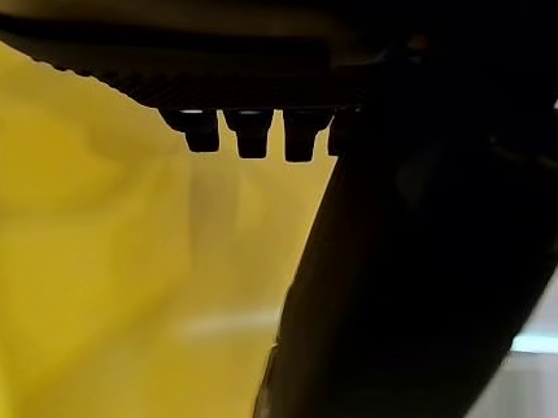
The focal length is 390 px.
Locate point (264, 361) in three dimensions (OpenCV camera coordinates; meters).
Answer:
(-0.009, 0.093, 0.247)

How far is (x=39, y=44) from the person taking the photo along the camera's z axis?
0.062 meters

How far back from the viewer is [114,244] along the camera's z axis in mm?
165

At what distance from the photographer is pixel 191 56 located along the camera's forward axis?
2.47 inches

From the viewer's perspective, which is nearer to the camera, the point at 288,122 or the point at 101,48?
the point at 101,48

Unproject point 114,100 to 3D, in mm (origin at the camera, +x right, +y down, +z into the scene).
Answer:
(-66, -44, 157)

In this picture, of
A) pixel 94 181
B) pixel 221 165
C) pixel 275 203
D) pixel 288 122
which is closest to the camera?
pixel 288 122

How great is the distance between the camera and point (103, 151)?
0.157 meters

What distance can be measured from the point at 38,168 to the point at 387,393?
134 mm

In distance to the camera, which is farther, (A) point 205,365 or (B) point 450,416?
(A) point 205,365

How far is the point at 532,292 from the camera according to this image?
62 millimetres

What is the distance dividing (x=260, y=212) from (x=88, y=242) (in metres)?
0.100

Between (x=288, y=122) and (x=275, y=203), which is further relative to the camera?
(x=275, y=203)

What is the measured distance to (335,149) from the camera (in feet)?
0.331

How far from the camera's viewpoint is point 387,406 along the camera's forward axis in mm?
75

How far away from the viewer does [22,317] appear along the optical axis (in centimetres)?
13.9

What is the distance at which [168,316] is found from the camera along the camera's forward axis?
194mm

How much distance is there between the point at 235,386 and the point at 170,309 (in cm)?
6.7

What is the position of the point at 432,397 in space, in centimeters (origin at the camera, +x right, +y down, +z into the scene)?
(2.7, 3.3, 7.2)

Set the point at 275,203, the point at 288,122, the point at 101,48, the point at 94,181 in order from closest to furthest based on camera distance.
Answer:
1. the point at 101,48
2. the point at 288,122
3. the point at 94,181
4. the point at 275,203

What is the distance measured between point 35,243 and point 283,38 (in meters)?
0.128

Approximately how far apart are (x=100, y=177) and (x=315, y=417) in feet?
0.404

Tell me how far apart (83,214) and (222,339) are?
0.106 meters
